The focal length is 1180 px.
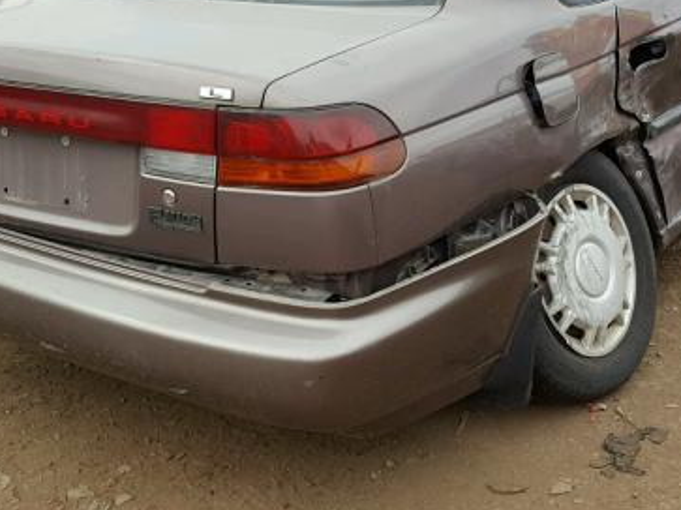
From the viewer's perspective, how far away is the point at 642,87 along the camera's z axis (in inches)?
120

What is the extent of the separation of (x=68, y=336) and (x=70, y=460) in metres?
0.55

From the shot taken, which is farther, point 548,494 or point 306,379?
point 548,494

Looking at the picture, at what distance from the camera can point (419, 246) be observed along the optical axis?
7.74 feet

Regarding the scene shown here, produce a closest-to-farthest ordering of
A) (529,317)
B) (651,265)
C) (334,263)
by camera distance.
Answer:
1. (334,263)
2. (529,317)
3. (651,265)

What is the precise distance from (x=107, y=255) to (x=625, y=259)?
4.53 ft

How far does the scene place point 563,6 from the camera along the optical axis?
2770mm

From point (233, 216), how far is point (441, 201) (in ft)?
1.39

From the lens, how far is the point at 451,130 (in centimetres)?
239

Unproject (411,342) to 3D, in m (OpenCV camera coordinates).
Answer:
(0.14, 0.17, 2.35)

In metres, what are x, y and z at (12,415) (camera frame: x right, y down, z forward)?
(-0.86, 0.42, 3.16)

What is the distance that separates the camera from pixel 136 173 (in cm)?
238

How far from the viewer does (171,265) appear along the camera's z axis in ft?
8.01

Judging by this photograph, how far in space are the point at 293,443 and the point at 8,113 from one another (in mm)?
1077

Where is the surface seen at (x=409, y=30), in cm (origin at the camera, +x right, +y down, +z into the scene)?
(15, -47, 246)

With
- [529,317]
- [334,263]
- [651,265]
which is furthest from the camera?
[651,265]

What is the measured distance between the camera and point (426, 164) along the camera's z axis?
2.34 m

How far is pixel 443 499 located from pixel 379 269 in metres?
0.68

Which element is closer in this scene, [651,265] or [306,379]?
[306,379]

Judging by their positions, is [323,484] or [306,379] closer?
[306,379]

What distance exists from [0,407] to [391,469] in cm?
109

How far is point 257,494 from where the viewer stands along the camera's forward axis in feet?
9.17

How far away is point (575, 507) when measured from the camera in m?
2.67
